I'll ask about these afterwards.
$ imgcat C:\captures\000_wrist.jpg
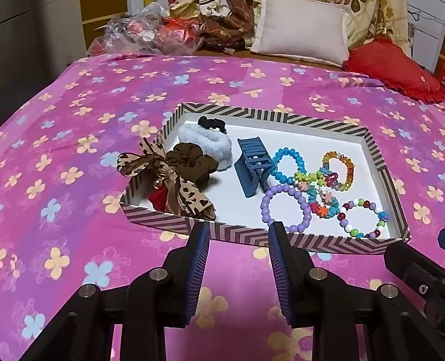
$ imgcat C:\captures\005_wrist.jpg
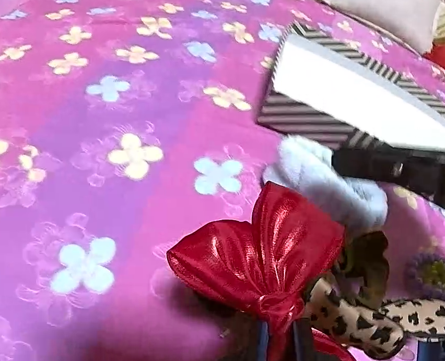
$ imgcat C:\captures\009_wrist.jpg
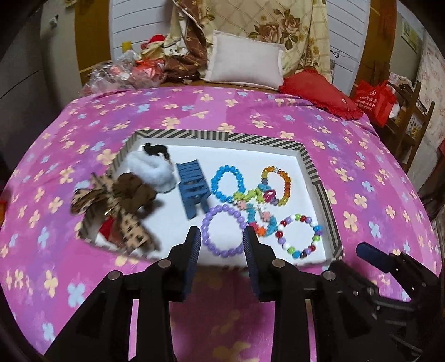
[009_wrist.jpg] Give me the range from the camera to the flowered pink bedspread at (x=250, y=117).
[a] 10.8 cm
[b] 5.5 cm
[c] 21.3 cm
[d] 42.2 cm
[d]

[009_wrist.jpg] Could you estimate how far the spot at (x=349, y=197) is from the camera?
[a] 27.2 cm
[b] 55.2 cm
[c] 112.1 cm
[a]

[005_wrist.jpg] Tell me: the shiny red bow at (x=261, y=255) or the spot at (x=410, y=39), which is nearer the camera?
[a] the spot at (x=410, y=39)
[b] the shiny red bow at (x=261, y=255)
[b]

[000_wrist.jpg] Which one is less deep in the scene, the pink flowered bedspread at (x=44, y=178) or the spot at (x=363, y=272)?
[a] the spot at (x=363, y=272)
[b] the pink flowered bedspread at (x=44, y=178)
[a]

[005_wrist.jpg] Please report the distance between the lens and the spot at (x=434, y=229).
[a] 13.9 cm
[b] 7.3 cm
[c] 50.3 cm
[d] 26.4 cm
[d]

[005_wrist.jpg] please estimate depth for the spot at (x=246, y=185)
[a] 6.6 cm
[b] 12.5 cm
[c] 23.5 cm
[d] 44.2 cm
[c]

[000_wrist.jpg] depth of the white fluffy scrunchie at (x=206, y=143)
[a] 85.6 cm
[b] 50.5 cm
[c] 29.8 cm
[c]

